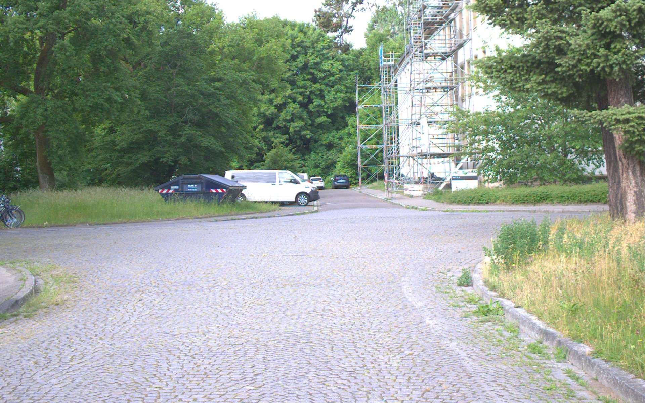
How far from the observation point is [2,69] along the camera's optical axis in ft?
202

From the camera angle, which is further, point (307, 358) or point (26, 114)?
point (26, 114)

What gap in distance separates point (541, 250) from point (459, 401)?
804 cm

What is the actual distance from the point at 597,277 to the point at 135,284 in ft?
26.2

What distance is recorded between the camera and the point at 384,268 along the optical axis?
18.6 m

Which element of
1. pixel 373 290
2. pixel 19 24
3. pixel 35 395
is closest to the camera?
pixel 35 395

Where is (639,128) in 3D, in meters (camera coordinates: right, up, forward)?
(5.28, 1.13, 19.04)

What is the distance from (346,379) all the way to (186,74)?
70.1 meters

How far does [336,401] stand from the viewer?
7899mm

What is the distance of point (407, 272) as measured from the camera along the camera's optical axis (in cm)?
1797

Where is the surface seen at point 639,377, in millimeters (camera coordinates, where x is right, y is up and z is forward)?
(2273, -1276, 8199)

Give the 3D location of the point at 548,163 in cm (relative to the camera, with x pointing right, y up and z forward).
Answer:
(1084, 162, 5481)

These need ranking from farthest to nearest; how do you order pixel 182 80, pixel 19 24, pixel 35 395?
pixel 182 80 > pixel 19 24 > pixel 35 395

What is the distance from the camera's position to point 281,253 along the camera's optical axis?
23.1 metres

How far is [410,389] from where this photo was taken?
8260mm

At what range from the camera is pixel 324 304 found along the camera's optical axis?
14.0 metres

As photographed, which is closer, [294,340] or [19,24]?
[294,340]

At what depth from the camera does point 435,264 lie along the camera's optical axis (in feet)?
63.0

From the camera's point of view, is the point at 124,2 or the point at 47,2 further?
the point at 124,2

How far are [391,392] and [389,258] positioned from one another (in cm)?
1266

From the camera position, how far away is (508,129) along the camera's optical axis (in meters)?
48.9

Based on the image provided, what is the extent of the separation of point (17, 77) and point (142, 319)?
5692cm

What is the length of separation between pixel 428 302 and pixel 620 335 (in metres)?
4.70
